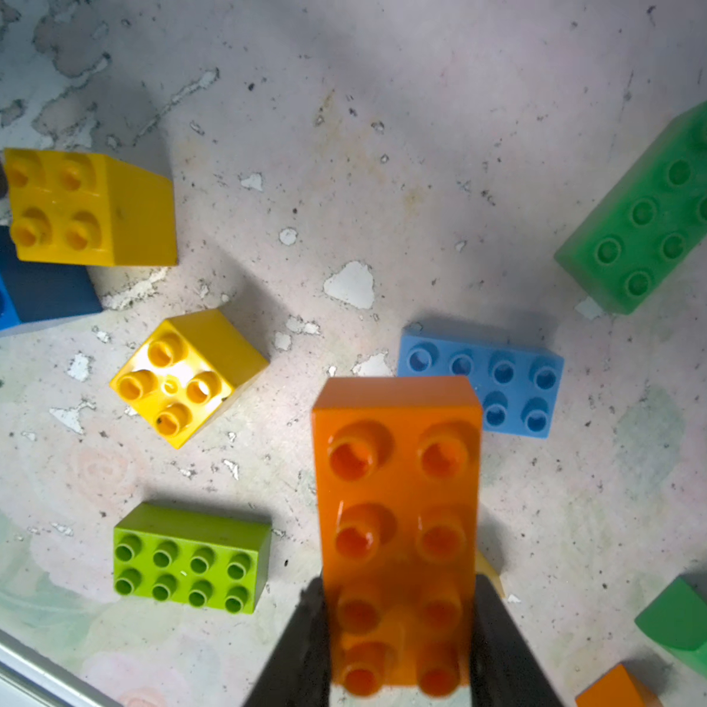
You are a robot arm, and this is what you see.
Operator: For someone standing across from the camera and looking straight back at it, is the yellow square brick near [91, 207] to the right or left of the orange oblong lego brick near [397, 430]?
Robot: right
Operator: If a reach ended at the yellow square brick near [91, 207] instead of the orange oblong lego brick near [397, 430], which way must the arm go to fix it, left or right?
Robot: right
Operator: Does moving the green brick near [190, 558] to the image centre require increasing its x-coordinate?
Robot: yes
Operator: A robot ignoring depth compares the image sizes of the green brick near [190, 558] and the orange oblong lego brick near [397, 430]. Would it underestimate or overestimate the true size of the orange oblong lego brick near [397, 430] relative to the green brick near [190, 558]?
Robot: overestimate
